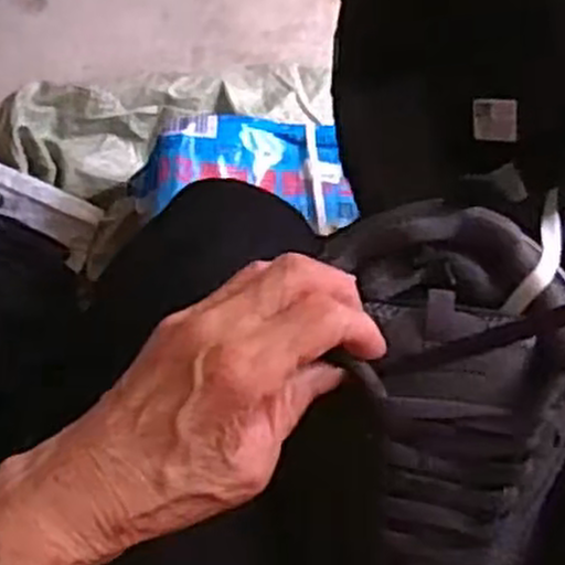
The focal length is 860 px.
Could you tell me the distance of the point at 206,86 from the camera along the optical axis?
924 millimetres

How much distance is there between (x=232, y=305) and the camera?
0.329 m

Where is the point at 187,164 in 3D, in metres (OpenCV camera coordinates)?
(-0.086, -0.106, 0.761)

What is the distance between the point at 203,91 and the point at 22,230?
0.244 metres

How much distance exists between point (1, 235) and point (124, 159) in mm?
159

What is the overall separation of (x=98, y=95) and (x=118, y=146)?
2.46 inches

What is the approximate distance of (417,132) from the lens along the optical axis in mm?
550

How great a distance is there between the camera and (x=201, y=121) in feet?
2.545

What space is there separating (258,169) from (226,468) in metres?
0.499

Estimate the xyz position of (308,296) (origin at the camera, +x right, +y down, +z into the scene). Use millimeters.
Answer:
(9, 5, 332)

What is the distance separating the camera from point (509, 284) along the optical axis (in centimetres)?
40.8

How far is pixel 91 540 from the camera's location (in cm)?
30.3

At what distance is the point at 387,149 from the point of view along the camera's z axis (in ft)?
1.826

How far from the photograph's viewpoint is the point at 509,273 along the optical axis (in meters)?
0.404

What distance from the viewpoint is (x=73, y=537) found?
0.300 meters

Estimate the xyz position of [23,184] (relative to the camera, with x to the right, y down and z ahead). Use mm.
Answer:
(-270, -102, 876)

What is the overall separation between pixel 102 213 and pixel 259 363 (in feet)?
2.049
